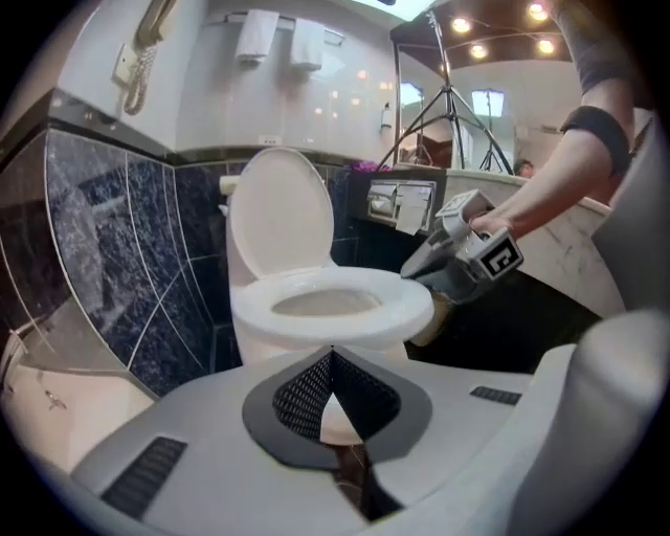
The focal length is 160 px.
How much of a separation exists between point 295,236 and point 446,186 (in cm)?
52.1

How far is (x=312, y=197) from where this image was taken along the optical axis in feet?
1.784

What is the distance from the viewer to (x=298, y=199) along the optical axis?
1.718 ft

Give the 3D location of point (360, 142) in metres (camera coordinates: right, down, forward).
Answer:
(0.159, -0.692, 0.744)

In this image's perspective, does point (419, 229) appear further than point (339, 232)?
No

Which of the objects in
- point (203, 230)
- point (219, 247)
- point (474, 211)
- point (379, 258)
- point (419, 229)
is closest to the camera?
point (474, 211)

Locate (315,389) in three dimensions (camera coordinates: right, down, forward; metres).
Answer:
(-0.010, 0.077, 0.084)

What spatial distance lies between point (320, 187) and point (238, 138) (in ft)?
1.396

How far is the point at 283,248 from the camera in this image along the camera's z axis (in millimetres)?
527

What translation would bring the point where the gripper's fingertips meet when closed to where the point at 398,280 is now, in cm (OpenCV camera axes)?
(11.9, -2.8, 18.0)

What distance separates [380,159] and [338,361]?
1080 millimetres

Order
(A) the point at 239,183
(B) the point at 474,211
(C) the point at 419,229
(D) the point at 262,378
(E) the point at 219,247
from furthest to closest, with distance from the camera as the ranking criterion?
(E) the point at 219,247 → (C) the point at 419,229 → (A) the point at 239,183 → (B) the point at 474,211 → (D) the point at 262,378

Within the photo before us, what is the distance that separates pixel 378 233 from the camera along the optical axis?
1072 mm

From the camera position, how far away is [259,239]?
1.587 ft

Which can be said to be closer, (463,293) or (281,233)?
(463,293)

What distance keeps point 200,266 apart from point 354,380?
83.2 centimetres

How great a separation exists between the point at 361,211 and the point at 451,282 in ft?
2.060

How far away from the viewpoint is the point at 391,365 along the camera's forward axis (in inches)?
2.94

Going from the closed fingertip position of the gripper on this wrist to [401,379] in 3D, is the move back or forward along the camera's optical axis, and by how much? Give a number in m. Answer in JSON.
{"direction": "back", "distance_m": 0.048}

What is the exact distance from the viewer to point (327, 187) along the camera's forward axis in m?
0.772

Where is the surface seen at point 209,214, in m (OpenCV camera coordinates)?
(-0.522, -0.226, 0.561)

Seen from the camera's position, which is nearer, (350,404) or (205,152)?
(350,404)

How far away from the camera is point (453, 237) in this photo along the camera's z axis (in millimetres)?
194

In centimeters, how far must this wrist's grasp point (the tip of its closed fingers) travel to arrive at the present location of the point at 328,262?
57.8

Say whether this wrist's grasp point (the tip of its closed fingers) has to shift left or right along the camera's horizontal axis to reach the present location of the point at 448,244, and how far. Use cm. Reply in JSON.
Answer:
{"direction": "right", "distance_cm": 16.8}

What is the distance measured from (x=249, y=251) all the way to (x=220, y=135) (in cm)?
52.2

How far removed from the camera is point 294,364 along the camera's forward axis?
81mm
